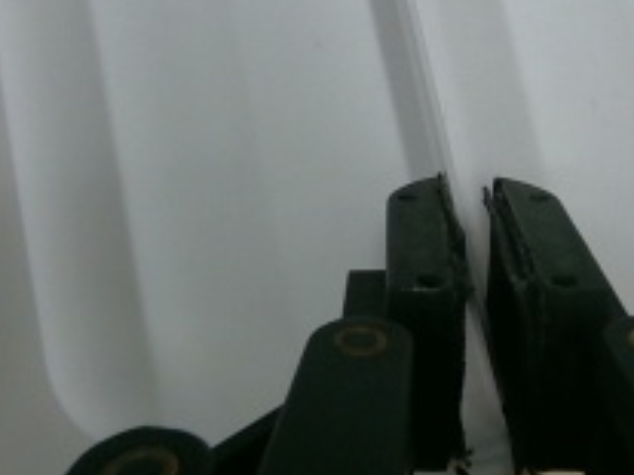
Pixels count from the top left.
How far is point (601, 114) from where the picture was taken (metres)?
0.095 metres
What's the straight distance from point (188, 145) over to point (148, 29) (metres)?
0.019 metres
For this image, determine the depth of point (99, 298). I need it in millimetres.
108 millimetres
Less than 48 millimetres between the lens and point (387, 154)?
no
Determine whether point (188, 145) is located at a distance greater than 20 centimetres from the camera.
no
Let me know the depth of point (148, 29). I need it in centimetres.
10.6 centimetres
